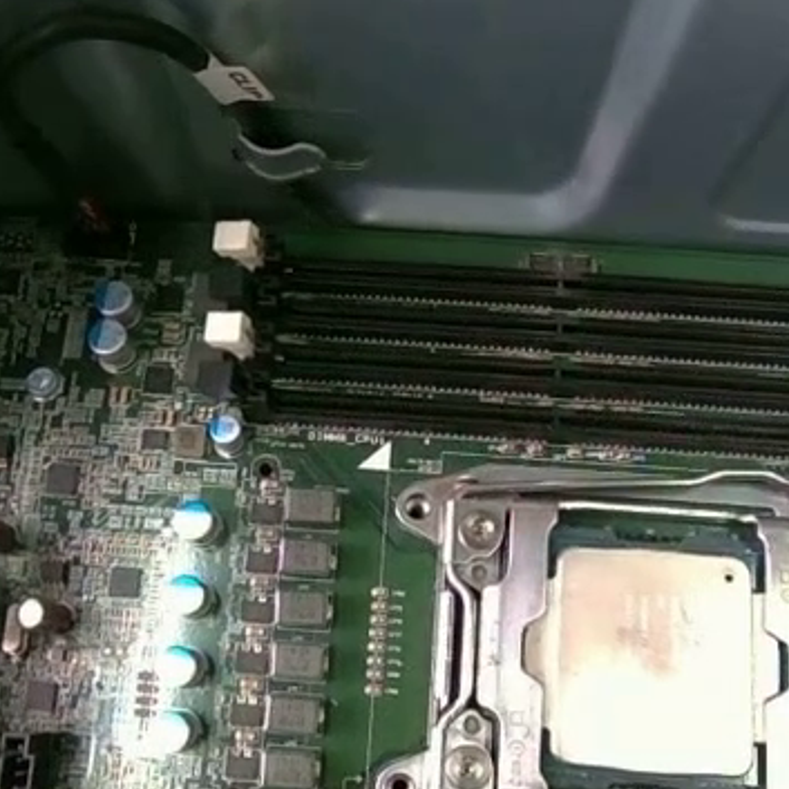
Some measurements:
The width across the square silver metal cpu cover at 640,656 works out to 42mm.
